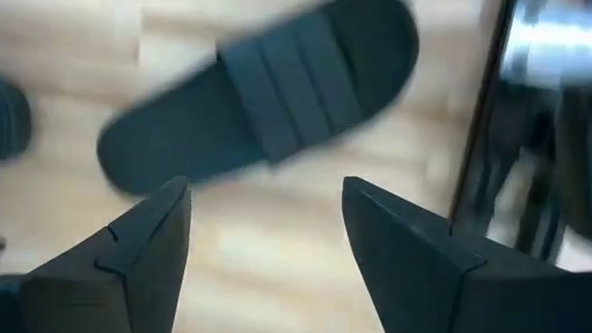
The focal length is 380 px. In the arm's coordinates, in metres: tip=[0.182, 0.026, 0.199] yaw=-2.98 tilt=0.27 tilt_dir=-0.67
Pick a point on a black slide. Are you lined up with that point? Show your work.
Black slide: pixel (305, 78)
Spot straight below the gripper: (299, 122)
Offset right in the picture ≈ 0.003 m
Offset up in the picture ≈ 0.030 m
Picture right, in the arm's axes = (cos(yaw), sin(yaw)) = (cos(-2.98), sin(-2.98)) = (-0.987, -0.161)
Picture up, in the arm's axes = (-sin(yaw), cos(yaw)) = (0.161, -0.987)
Move = offset right × picture right + offset up × picture up = 0.003 × (-0.987, -0.161) + 0.030 × (0.161, -0.987) = (0.002, -0.030) m
Target = tip + move = (0.182, 0.026) + (0.002, -0.030) = (0.184, -0.004) m
Distance to move = √(0.002² + (-0.030)²) = 0.030 m
Lined up (within 0.02 m)? 0.030 ≥ 0.02, so no
